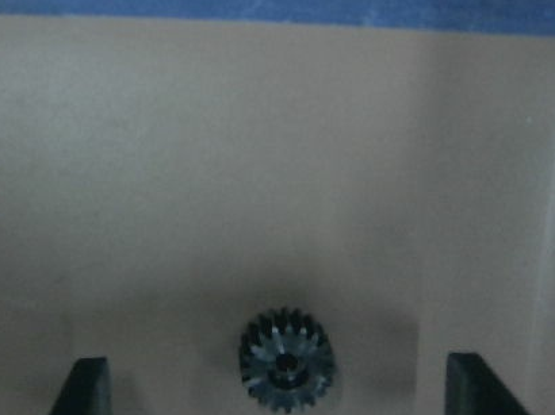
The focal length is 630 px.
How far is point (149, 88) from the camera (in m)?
0.144
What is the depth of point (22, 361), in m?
0.155
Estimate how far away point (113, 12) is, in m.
0.141
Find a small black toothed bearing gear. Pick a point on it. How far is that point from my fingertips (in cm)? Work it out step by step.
Where the fingertips would meet: at (274, 375), depth ≈ 16.0 cm
Small black toothed bearing gear: at (286, 354), depth ≈ 15.3 cm
Forward = object depth − fingertip depth = 15.3 − 16.0 = -0.7 cm
Right of the fingertips ≈ 0.2 cm
Down from the fingertips ≈ -0.8 cm
Straight-line distance = √(forward² + right² + down²) = √((-0.7)² + 0.2² + (-0.8)²) = 1.1 cm
